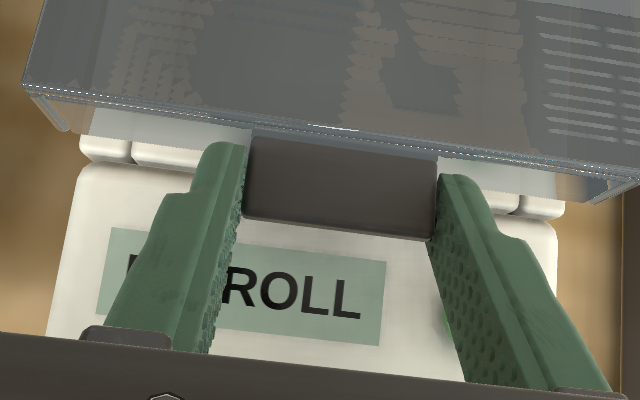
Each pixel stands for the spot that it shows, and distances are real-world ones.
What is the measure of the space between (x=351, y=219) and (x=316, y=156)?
1.9cm

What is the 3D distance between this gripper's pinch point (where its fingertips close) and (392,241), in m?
0.035

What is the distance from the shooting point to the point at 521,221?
0.186 meters

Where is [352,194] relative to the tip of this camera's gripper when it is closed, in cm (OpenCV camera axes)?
(0.3, 0.1, -1.0)

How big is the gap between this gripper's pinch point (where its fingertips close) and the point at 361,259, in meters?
0.032

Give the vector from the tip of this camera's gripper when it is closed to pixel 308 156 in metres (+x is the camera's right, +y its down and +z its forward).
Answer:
(-0.008, -0.009, -0.008)

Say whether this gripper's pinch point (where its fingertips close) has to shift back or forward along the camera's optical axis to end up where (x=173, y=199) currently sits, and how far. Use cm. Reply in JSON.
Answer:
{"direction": "back", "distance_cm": 3.7}

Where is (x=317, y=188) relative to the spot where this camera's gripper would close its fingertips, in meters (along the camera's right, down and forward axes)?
(-0.006, 0.000, -0.010)

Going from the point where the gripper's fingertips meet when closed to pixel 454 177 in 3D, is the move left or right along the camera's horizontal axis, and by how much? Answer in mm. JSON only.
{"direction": "right", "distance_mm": 30}

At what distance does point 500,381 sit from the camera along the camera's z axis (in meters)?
0.097

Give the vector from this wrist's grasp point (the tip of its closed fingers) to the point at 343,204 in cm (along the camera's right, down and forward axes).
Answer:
(0.1, 0.4, -1.1)

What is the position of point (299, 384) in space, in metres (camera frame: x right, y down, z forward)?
(-0.002, 0.021, 0.063)

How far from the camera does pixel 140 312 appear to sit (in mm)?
86

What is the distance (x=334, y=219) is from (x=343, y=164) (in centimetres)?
1.5

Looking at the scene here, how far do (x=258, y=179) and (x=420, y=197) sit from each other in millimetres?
42

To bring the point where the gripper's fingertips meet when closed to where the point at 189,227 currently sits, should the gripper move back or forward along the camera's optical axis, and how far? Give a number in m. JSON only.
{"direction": "back", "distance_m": 0.045}

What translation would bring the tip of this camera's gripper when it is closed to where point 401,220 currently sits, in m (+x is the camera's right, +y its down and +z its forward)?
(0.016, 0.008, -0.010)

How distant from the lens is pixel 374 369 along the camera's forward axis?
0.560 ft

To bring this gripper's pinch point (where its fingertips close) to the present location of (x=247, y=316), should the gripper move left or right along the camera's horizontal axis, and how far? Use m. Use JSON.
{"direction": "left", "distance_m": 0.027}

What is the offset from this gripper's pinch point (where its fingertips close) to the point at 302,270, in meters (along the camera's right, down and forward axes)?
(-0.010, 0.024, 0.020)
